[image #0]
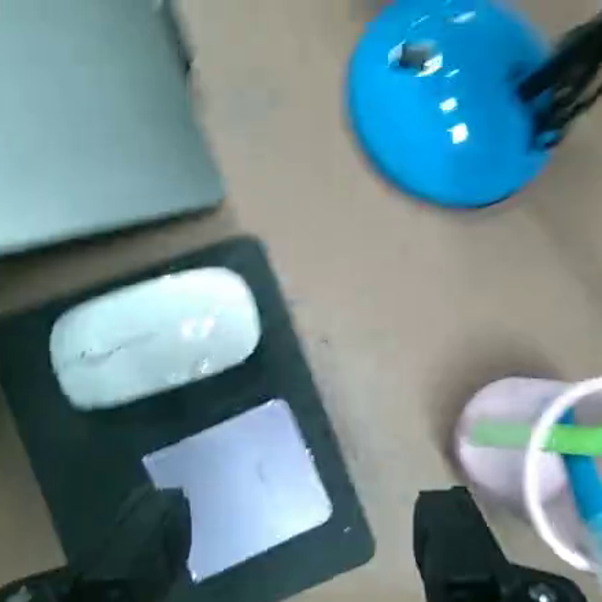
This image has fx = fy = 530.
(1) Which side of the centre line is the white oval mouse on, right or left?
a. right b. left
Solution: b
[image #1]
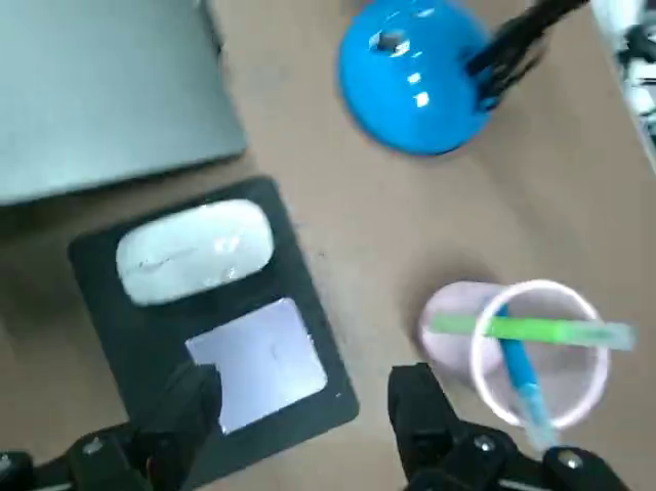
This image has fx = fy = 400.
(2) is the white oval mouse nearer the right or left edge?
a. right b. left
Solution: b
